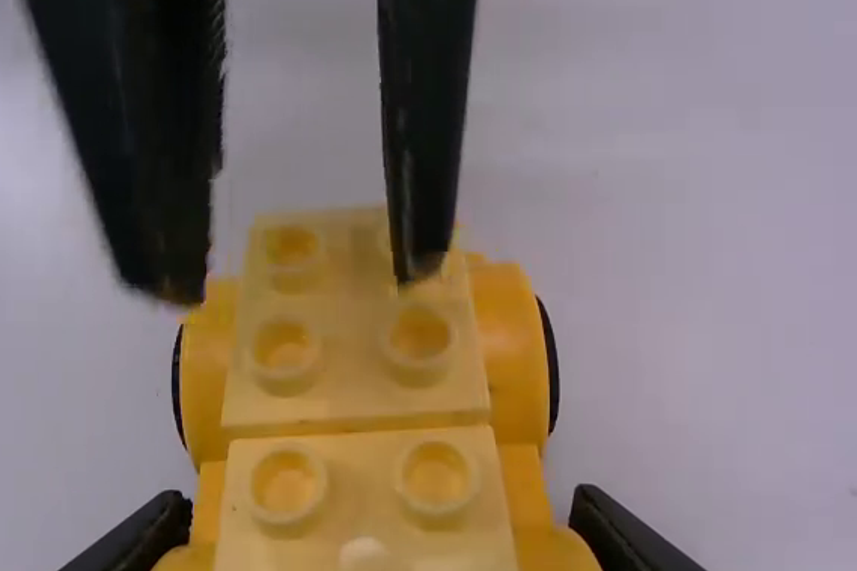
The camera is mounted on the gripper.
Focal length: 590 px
In the tool frame, what is the left/right and up/down move toward the yellow blocks at pixel [362, 497]? Report lengths in centimetres. Tell me briefly.
Correction is 0.2 centimeters left and 2.5 centimeters up.
How far back from the lens is the yellow blocks at pixel [362, 497]? Report lengths in centimetres. Tell me briefly.
6.5 centimeters or so.
